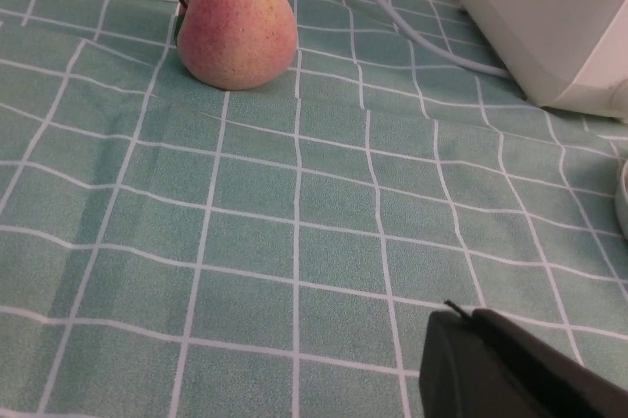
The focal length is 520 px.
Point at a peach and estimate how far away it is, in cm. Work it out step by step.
Location: (236, 42)
Edges: (177, 45), (297, 45)
Size in the image = 297 - 177 = 120 px
True size ≈ 7.5 cm
Distance from the camera = focal length · true size / size in the image = 520 · 7.5 / 120 = 32.5 cm
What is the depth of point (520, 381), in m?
0.089
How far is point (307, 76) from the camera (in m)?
0.377
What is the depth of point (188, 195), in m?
0.266
